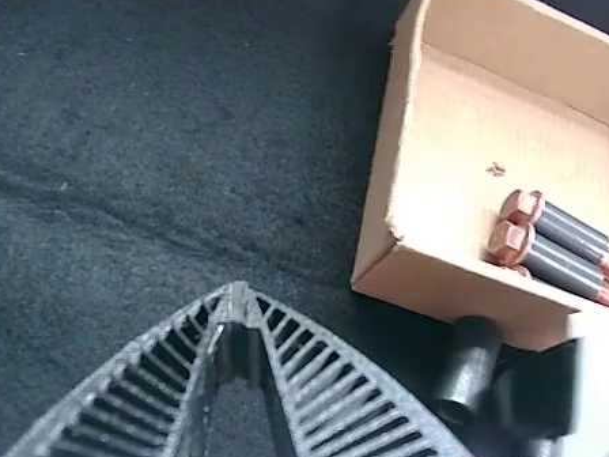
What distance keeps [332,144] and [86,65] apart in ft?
0.323

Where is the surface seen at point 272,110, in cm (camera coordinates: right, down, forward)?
(-1.3, -4.8, 25.0)

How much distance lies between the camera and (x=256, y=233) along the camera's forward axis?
218mm

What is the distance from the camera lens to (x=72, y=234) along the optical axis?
0.635ft

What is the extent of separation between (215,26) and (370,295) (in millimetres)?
131

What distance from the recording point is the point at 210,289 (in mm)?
202

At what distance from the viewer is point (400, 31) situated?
0.929 feet

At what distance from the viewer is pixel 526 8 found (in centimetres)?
27.8

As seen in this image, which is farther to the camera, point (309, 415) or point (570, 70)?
point (570, 70)

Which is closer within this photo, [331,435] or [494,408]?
[331,435]

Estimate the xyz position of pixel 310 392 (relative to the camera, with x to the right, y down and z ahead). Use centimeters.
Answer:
(0.1, 2.6, 9.9)

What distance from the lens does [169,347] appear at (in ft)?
0.354

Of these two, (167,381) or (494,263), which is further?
(494,263)

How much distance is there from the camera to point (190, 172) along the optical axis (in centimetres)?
22.1

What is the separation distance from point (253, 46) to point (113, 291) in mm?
127

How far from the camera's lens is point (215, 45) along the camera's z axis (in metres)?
0.255

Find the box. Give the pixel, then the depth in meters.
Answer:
[529, 173], 0.282 meters

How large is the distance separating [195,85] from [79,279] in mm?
93
